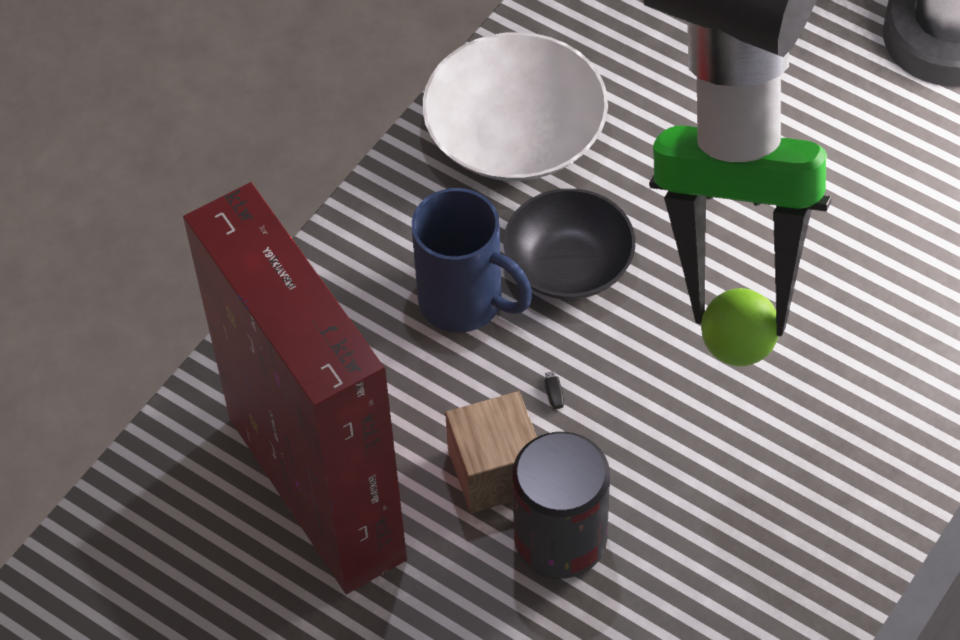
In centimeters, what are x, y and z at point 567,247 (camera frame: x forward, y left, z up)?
(195.5, -7.5, 6.2)

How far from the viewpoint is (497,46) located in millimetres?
2037

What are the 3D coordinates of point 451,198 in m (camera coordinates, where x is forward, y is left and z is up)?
(1.870, 0.023, 0.100)

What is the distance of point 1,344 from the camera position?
9.307 feet

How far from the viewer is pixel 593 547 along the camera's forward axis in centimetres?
175.7

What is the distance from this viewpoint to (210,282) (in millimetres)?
1660

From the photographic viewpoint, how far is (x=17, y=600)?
1787mm

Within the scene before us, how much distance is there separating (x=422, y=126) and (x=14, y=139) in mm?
1132

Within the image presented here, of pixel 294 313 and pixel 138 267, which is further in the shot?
pixel 138 267

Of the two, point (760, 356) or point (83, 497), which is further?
point (83, 497)

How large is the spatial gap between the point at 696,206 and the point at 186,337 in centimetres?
133.5

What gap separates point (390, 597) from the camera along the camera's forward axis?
70.10 inches

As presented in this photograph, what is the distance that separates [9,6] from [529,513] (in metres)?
1.692

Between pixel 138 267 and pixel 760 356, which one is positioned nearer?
pixel 760 356

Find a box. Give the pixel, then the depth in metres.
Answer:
(300, 385), 1.551 metres

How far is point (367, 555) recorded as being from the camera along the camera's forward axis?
1752 millimetres

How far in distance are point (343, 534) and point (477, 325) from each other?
0.278 metres

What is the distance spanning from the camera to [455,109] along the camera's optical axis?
2.027 metres

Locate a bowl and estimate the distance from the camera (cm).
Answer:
[570, 242], 195.7 cm
